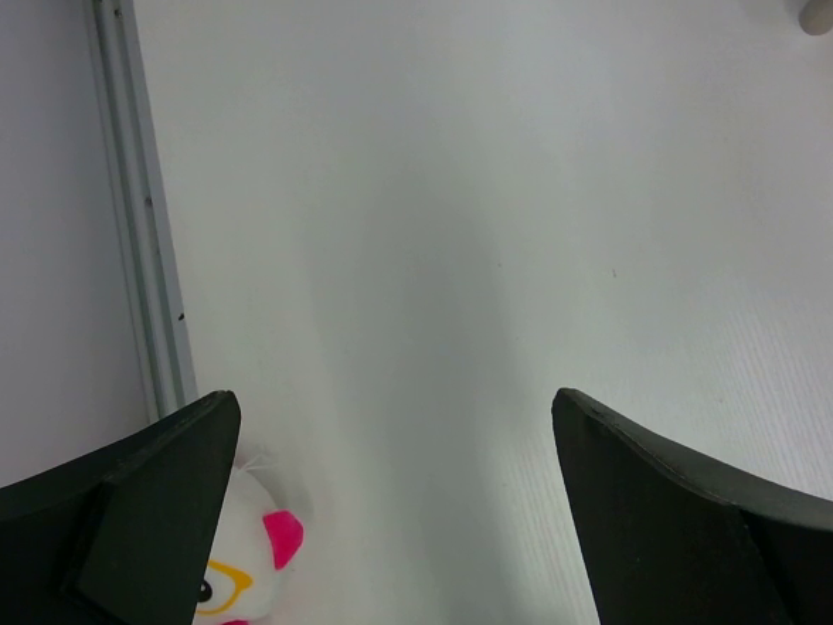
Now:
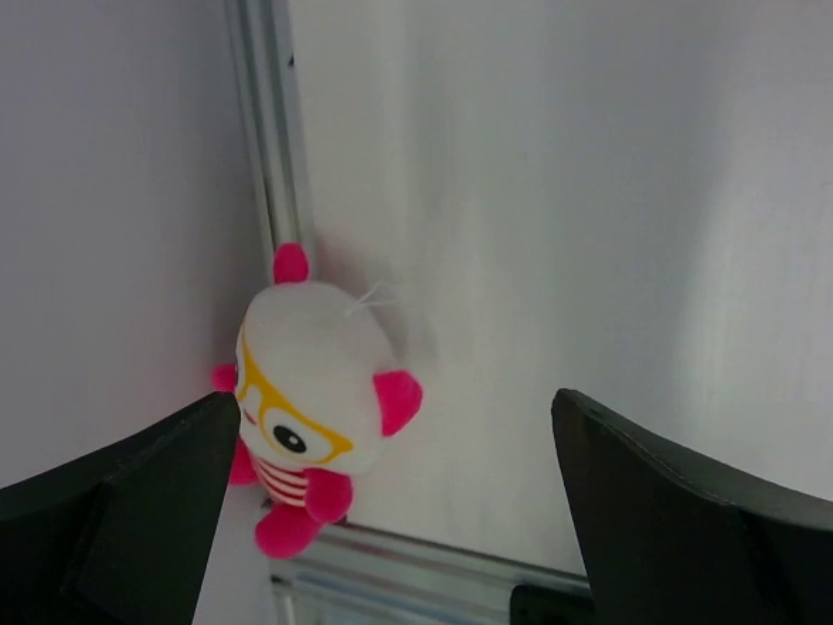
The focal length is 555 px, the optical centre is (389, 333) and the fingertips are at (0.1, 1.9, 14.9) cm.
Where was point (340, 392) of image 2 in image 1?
[238, 532]
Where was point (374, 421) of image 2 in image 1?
[267, 555]
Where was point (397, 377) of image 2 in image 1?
[281, 515]
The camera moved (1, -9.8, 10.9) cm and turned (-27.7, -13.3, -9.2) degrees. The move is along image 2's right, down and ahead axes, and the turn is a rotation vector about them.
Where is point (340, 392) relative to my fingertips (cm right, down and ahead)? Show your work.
Match in image 1: (238, 532)
Lens distortion: small
Corrected for the turn = (238, 532) rotated by (27.7, 13.3, 9.2) degrees = (369, 239)
Disparity in y = 239 − 392 = -153 px
Pixels from centre = 239 − 333 = -94 px
Depth = (focal length × move down − pixels from centre × move ahead) ÷ disparity = (555 × (-9.8) − (-94) × 10.9) ÷ (-153) = (-5439 − (-1024.6)) ÷ (-153) = -4414.4 ÷ (-153) = 28.9 cm
Right of the camera = (x − centre x) × depth ÷ focal length = (340 − 389) × 28.9 ÷ 555 = -2.6 cm
Down from the camera = (y − centre y) × depth ÷ focal length = (392 − 333) × 28.9 ÷ 555 = 3.1 cm
Offset = (right, down, depth) − fingertips = (-2.6, 3.1, 28.9) − (0.1, 1.9, 14.9) = (-2.7, 1.2, 14.0) cm
Would closing now pinch that exact spot? no
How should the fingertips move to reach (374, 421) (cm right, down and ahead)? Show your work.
Match in image 1: (267, 555)
Lens distortion: small
Corrected for the turn = (267, 555) rotated by (27.7, 13.3, 9.2) degrees = (393, 264)
Disparity in y = 264 − 421 = -157 px
Pixels from centre = 264 − 333 = -69 px
Depth = (focal length × move down − pixels from centre × move ahead) ÷ disparity = (555 × (-9.8) − (-69) × 10.9) ÷ (-157) = (-5439 − (-752.1)) ÷ (-157) = -4686.9 ÷ (-157) = 29.9 cm
Right of the camera = (x − centre x) × depth ÷ focal length = (374 − 389) × 29.9 ÷ 555 = -0.8 cm
Down from the camera = (y − centre y) × depth ÷ focal length = (421 − 333) × 29.9 ÷ 555 = 4.7 cm
Offset = (right, down, depth) − fingertips = (-0.8, 4.7, 29.9) − (0.1, 1.9, 14.9) = (-0.9, 2.8, 15.0) cm
Would closing now pinch that exact spot? no
